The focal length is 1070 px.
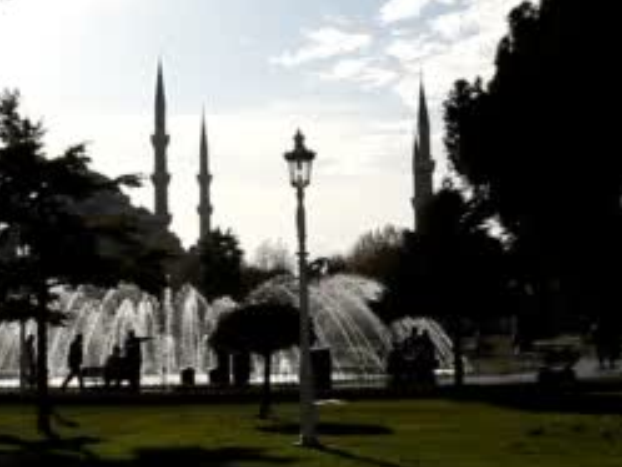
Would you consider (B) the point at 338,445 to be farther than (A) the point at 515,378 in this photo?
No

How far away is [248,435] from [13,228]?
23.6 feet

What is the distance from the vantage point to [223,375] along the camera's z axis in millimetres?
35957

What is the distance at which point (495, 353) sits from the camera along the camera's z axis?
81.7 meters

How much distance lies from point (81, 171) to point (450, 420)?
10000 millimetres

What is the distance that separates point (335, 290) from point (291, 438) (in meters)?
31.1

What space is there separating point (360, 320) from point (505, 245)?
1121cm

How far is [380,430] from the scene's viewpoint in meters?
22.6

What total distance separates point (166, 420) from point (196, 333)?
2517cm

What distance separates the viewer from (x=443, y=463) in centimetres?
1744

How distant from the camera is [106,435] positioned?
2190 centimetres

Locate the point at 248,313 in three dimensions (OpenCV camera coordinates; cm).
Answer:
(-157, 199, 2695)

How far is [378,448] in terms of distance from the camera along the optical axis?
1937 centimetres

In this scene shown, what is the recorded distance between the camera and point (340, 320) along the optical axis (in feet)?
160

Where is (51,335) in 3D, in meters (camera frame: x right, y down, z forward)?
(-12.59, 5.03, 51.50)

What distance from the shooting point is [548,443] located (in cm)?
2050

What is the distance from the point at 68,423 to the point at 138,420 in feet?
5.48

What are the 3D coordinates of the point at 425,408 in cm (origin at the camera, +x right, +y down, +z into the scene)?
(290, 450, 2886)

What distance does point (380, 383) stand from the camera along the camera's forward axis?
39311 mm
